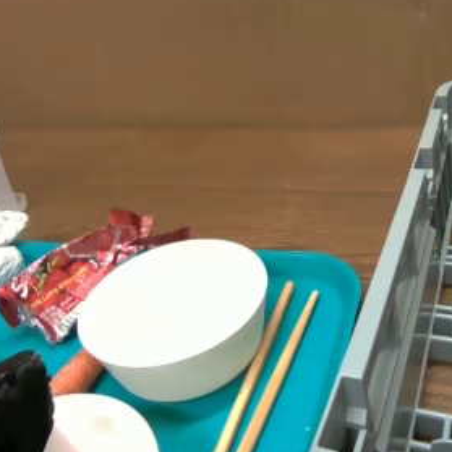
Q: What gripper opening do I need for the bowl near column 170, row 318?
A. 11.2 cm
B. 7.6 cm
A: A.
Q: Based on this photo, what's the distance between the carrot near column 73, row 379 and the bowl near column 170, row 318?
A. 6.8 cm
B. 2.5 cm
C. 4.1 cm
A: A.
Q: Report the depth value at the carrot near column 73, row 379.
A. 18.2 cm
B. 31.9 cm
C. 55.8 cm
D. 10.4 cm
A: B.
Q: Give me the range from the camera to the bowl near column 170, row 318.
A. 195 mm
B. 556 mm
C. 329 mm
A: C.
